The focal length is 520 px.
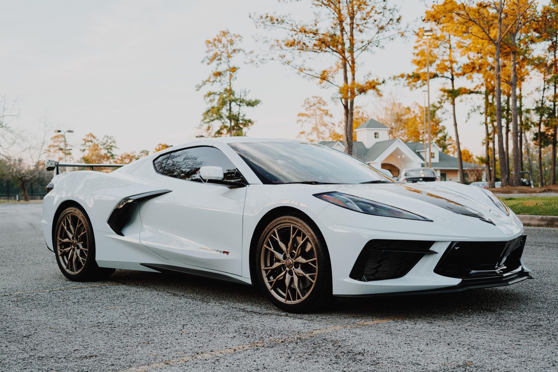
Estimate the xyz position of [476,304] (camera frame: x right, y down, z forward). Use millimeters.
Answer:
(1465, 878, 3822)

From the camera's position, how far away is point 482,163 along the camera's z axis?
4844 centimetres

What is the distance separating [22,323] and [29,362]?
92cm

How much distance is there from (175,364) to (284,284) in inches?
49.2

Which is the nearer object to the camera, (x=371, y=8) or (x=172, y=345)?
(x=172, y=345)

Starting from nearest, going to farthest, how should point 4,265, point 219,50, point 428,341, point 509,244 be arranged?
point 428,341 < point 509,244 < point 4,265 < point 219,50

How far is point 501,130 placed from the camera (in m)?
24.5

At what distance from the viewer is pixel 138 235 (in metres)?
4.73

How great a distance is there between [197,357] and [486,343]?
160 centimetres

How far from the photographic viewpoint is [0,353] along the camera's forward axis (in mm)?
2912

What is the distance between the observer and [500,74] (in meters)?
25.5

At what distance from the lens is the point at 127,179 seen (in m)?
5.05

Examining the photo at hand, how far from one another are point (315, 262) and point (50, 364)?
1729 millimetres

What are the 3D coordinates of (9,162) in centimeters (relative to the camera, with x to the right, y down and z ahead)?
(-2623, -225, 5006)

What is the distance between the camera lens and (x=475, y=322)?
3.33 metres

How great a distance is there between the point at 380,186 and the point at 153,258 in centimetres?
210

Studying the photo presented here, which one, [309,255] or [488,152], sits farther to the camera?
[488,152]

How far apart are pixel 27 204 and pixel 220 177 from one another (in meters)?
37.5

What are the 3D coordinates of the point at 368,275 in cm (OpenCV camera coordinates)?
(59, 59, 339)

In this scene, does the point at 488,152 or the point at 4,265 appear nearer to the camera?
the point at 4,265

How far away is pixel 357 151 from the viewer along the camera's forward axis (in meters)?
61.3

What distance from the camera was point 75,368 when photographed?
2.64 metres

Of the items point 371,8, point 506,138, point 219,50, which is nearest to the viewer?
point 371,8
